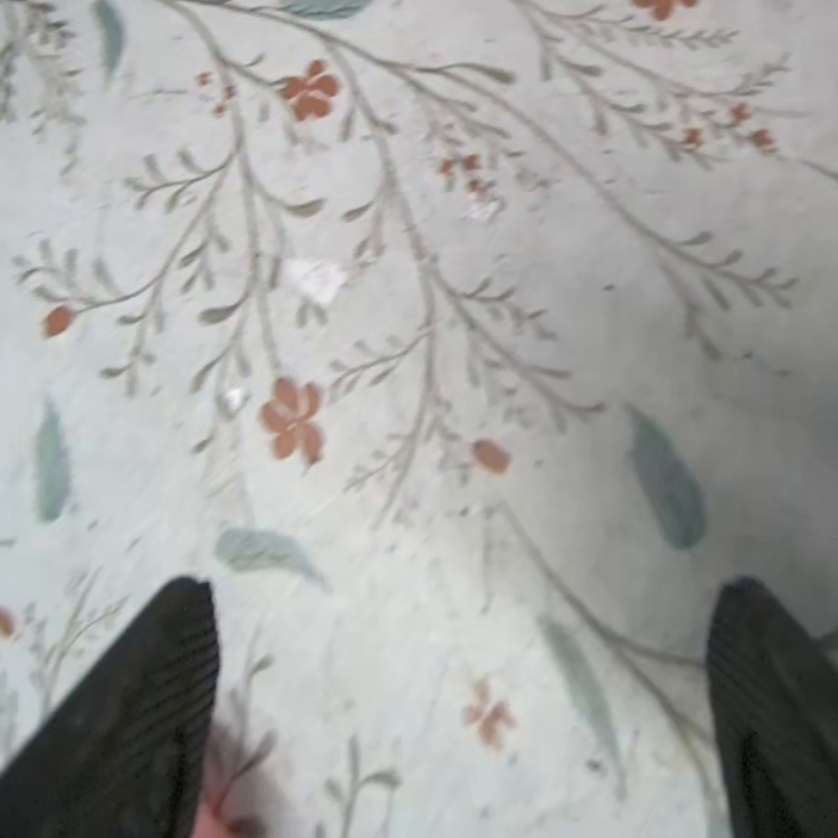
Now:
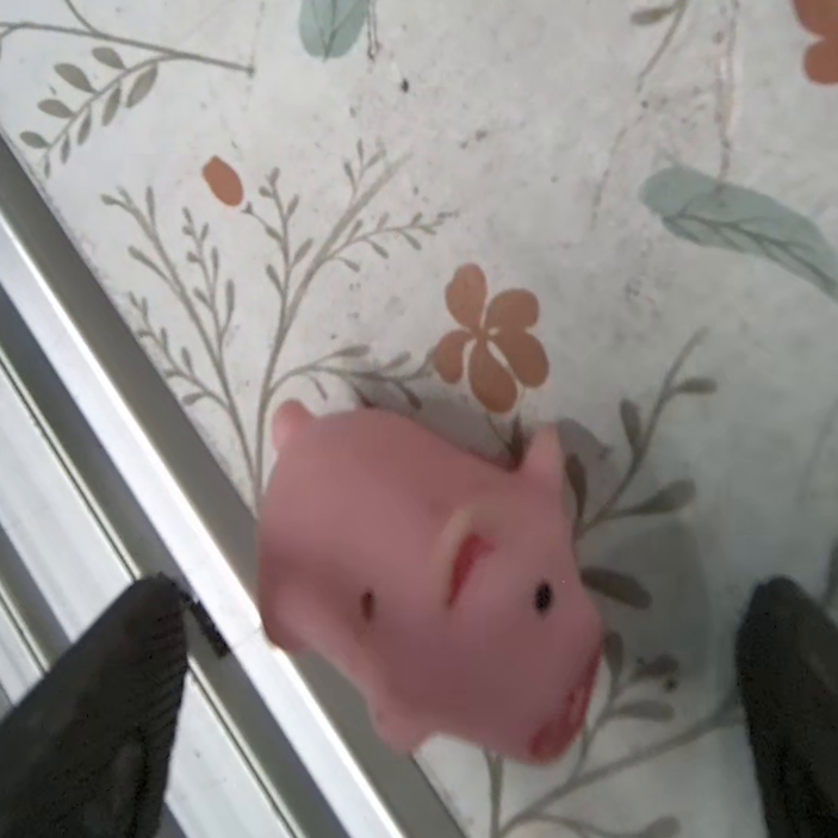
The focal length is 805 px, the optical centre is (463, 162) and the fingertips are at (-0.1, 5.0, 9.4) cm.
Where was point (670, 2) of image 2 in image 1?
[208, 436]
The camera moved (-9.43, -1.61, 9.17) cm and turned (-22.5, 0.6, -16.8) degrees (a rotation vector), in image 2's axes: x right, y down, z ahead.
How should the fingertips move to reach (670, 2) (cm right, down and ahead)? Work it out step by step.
In image 1: (208, 436)
Lens distortion: small
Corrected for the turn = (208, 436) rotated by (22.5, -0.6, 16.8) degrees = (187, 32)
Shift in x = 187 - 670 = -483 px
Pixels from centre = 187 - 463 = -276 px
Depth = (focal length × move right - pixels from centre × move ahead) / shift = (805 × (-9.43) - (-276) × 9.17) / (-483) = (-7591.15 - (-2530.92)) / (-483) = -5060.23 / (-483) = 10.5 cm
Right of the camera = (x - centre x) × depth / focal length = (670 - 463) × 10.5 / 805 = 2.7 cm
Down from the camera = (y - centre y) × depth / focal length = (2 - 162) × 10.5 / 805 = -2.1 cm
Offset = (right, down, depth) - fingertips = (2.7, -2.1, 10.5) - (-0.1, 5.0, 9.4) = (2.8, -7.1, 1.1) cm
Would the fingertips close on that exact spot? no
